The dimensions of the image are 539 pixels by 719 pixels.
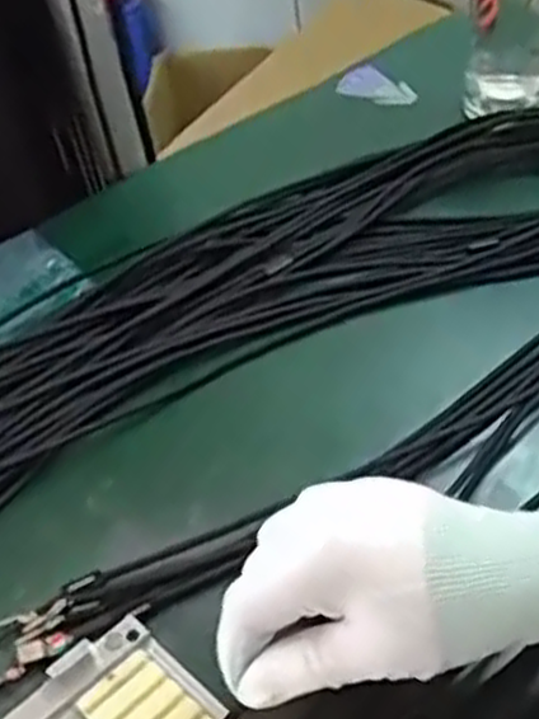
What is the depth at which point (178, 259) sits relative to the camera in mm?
584

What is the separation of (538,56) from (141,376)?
1.229ft

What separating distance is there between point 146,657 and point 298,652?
89mm

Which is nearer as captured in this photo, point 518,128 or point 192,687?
point 192,687

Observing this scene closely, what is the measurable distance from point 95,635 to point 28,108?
358 mm

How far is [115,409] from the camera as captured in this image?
51.2cm

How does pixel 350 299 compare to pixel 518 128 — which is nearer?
pixel 350 299

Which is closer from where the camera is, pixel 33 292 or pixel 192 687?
pixel 192 687

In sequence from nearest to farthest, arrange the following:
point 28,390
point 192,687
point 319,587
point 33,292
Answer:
point 319,587, point 192,687, point 28,390, point 33,292

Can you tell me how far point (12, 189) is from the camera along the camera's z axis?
63.3 centimetres

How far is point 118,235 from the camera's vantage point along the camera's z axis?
619mm

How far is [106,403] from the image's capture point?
512 mm

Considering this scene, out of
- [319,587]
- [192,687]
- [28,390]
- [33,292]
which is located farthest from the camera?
[33,292]

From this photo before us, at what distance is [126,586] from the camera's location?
42.9 centimetres

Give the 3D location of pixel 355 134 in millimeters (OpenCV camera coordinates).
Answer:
(66, -170, 726)

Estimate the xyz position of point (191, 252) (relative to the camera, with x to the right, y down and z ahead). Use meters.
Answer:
(-0.046, -0.064, 0.587)

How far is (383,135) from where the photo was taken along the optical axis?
727 mm

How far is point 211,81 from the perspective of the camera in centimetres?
188.4

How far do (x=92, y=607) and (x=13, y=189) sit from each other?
31.3cm

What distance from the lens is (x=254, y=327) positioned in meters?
0.547

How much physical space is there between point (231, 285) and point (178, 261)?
37 mm

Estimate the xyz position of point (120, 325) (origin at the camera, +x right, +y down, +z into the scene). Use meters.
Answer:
(-0.083, -0.018, 0.548)

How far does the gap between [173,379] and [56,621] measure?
0.154m
